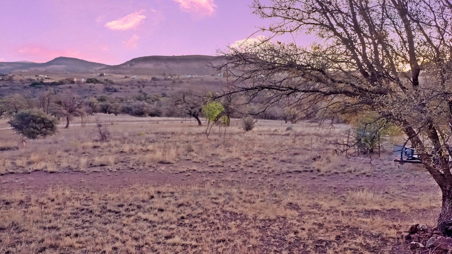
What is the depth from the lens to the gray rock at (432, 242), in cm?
446.9
